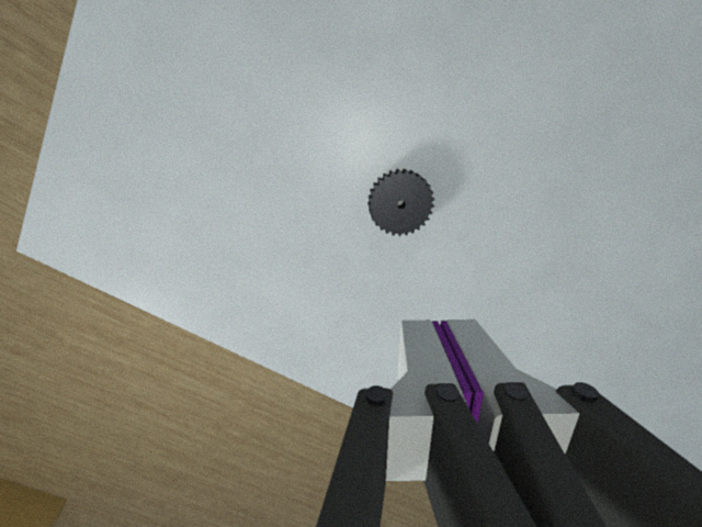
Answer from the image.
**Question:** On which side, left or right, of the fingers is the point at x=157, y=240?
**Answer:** Hmm, left.

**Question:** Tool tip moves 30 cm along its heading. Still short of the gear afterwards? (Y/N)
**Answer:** N.

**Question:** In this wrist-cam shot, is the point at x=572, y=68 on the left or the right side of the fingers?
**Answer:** My answer: right.

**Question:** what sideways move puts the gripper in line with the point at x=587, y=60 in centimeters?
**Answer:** Maybe 14.8 cm right.

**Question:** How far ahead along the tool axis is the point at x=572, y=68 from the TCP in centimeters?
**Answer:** The point at x=572, y=68: 18.9 cm.

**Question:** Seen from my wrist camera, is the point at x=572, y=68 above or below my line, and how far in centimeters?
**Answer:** Should be 10.3 cm up.

